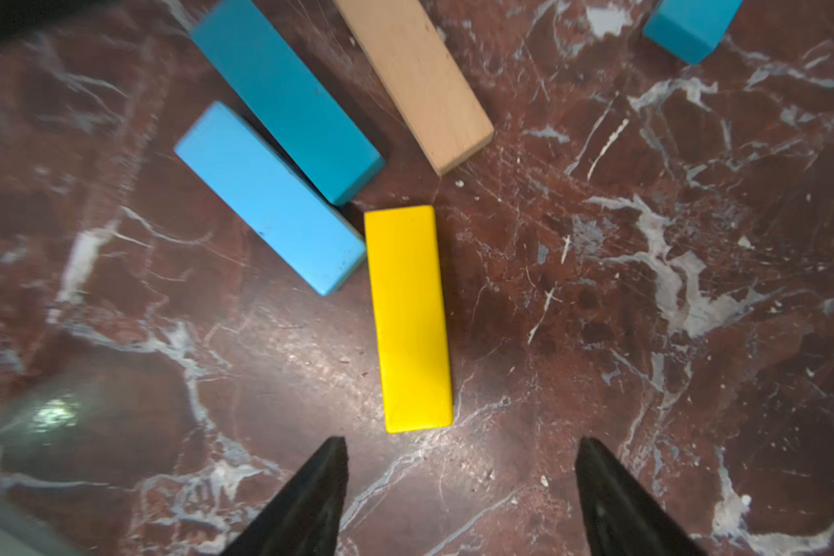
1. In this image, how far are the gripper's fingertips from the teal block at (694, 14) in cm?
The fingertips are 18.6 centimetres from the teal block at (694, 14).
2. Give the two-axis move, ignoring depth, that centers the gripper on the blue block at (241, 42). Report lengths in cm.
Go 9.5 centimetres to the left and 10.1 centimetres up.
3. How far to the left or right of where the gripper is pointing is the yellow block at (399, 230) in cm?
It comes to 2.8 centimetres to the left.
4. how far is the yellow block at (399, 230) off the gripper line vertically in the hand cam
Report lengths in cm.
Nudge it 3.4 centimetres up.
5. How far forward until the jaws are level with the blue block at (241, 42) in cm?
The blue block at (241, 42) is 10.2 centimetres ahead.
6. Along the gripper's pointing direction, how far is the fingertip plane from the yellow block at (399, 230) in cm?
The yellow block at (399, 230): 7.2 centimetres.
